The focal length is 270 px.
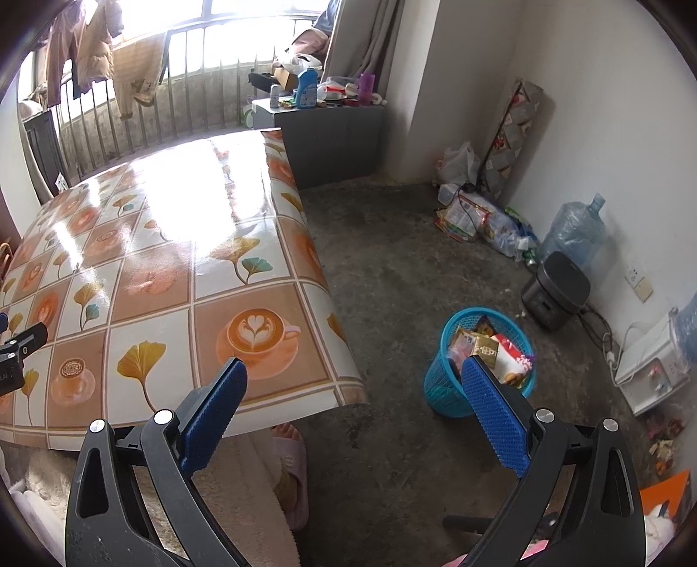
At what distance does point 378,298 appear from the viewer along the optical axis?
0.837 m

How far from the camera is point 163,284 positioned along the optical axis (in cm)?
20.3

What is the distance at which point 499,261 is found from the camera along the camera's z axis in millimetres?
1056

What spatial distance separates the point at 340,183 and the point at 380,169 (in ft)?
0.916

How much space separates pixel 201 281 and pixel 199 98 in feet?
7.538

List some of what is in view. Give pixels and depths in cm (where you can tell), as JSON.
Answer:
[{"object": "concrete floor", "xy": [392, 271], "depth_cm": 92.4}, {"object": "blue mesh wastebasket", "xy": [440, 388]}, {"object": "water jug", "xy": [573, 233]}, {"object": "dark rice cooker", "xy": [556, 290], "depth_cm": 73.1}, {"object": "pink slipper", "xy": [293, 462], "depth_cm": 44.1}]

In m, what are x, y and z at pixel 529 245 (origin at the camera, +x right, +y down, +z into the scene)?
(0.805, -0.198, 1.055)

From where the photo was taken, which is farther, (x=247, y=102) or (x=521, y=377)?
(x=247, y=102)

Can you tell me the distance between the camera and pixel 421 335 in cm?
77.2

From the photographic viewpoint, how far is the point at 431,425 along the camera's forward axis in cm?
60.3

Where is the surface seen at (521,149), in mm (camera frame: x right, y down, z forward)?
(910, -768, 1131)

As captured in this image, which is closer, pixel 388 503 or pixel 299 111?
pixel 388 503

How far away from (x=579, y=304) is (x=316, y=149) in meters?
1.218

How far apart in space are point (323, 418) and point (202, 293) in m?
0.498

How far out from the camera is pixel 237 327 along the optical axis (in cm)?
18.7

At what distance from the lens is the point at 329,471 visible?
50.6 cm

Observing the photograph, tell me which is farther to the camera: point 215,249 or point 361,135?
point 361,135

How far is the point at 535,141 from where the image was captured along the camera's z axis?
1031 millimetres
